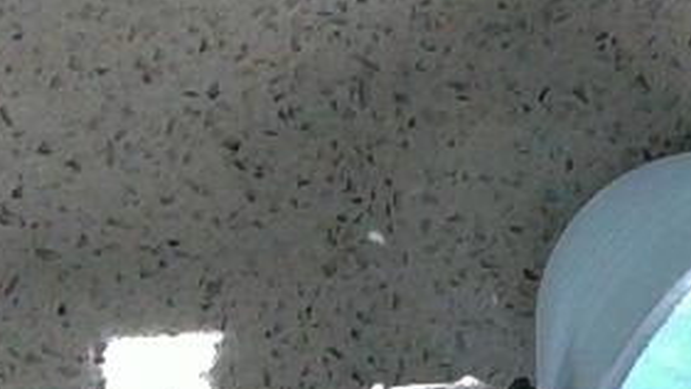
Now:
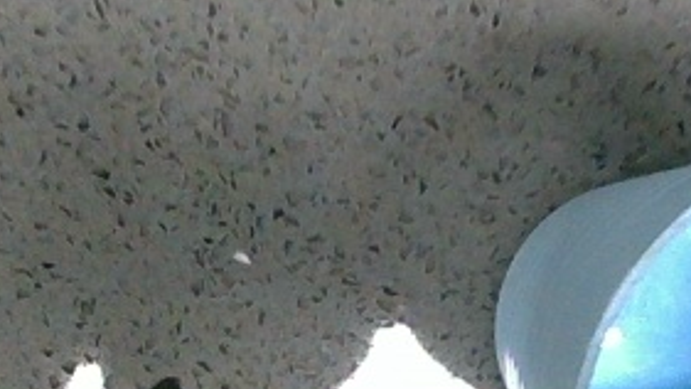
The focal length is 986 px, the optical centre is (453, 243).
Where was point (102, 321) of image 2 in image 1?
[228, 302]
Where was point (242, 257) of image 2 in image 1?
[377, 236]
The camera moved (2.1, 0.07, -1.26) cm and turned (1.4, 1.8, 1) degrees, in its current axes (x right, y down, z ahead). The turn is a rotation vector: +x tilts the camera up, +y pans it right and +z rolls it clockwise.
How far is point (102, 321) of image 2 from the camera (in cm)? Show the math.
Same point in image 1: (228, 302)
Lens distortion: small
Without the rotation = (228, 302) rotated by (-1.4, -1.8, -1) degrees = (196, 331)
Parallax in x = 196 - 102 = 94 px
Pixels from centre = 196 - 453 = -257 px
Depth = (focal length × move right - pixels from centre × move ahead) / parallax = (986 × 2.1 - (-257) × (-1.26)) / 94 = (2070.6 - 323.82) / 94 = 1746.78 / 94 = 18.6 cm
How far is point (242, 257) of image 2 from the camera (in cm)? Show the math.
Same point in image 1: (377, 236)
Lens distortion: small
Without the rotation = (377, 236) rotated by (-1.4, -1.8, -1) degrees = (346, 262)
Parallax in x = 346 - 242 = 104 px
Pixels from centre = 346 - 453 = -107 px
Depth = (focal length × move right - pixels from centre × move ahead) / parallax = (986 × 2.1 - (-107) × (-1.26)) / 104 = (2070.6 - 134.82) / 104 = 1935.78 / 104 = 18.6 cm
